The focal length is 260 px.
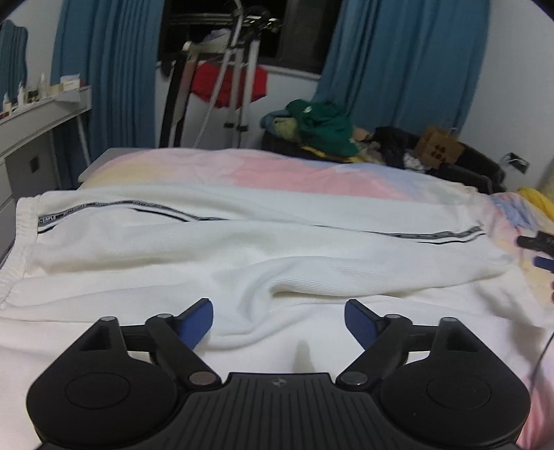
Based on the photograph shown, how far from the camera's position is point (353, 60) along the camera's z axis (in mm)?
1418

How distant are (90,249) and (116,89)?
68.39 inches

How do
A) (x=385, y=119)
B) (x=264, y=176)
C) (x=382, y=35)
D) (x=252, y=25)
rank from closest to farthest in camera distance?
(x=264, y=176) < (x=252, y=25) < (x=382, y=35) < (x=385, y=119)

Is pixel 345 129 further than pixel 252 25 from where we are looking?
Yes

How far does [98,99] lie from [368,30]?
192.5 centimetres

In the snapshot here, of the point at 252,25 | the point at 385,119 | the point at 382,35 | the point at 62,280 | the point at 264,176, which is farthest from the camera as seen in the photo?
the point at 385,119

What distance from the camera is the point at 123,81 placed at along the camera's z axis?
4.186 ft

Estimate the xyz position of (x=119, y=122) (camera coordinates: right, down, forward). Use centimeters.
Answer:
(-114.4, -81.4, 144.3)

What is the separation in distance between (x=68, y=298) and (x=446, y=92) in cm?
245.2

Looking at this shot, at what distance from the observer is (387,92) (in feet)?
5.208

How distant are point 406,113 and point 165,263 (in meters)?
2.056

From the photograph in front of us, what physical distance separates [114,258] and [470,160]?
7.267 ft

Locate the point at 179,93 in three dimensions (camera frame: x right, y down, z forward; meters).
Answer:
(-0.377, -0.535, 0.811)

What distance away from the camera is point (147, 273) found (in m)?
0.249

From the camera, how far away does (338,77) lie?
1473mm

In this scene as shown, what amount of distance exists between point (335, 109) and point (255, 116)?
56.4cm

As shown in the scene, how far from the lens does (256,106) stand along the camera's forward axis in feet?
5.343

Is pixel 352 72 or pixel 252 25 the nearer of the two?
pixel 252 25

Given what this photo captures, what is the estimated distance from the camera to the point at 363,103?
162.0cm

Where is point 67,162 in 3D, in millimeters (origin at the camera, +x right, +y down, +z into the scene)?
(-1682, -582, 1458)

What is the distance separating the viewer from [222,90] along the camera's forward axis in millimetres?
1146

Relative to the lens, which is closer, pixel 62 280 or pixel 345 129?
pixel 62 280

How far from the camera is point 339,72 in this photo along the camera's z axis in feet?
4.768
